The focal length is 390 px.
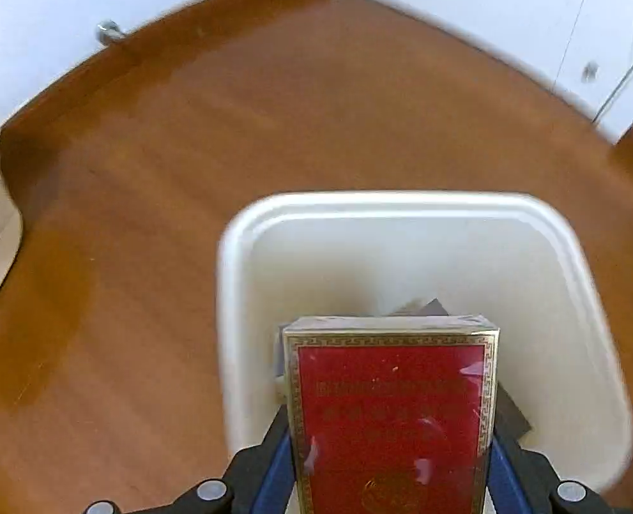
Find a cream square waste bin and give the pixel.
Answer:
(591, 292)

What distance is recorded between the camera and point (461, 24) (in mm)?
978

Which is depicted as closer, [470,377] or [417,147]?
[470,377]

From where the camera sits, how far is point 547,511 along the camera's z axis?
57mm

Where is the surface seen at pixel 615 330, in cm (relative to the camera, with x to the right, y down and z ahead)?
(47.7, 10.4, 48.3)

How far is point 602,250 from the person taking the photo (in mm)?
561

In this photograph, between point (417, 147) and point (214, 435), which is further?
point (417, 147)

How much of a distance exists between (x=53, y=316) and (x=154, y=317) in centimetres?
17.4

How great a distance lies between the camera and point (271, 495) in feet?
0.259

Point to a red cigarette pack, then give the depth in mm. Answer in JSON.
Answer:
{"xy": [391, 445], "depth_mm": 95}

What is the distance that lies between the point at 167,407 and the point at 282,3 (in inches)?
40.16

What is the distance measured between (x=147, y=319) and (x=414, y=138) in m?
0.516

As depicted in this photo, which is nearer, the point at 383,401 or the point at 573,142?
the point at 383,401

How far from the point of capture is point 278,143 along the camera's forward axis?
62.5cm

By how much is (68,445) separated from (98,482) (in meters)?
0.063

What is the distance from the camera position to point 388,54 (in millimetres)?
797

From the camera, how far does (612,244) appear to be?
571 millimetres

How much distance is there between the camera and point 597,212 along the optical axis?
23.88 inches

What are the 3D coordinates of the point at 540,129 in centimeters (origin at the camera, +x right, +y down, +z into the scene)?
(46.6, -29.7, 71.3)
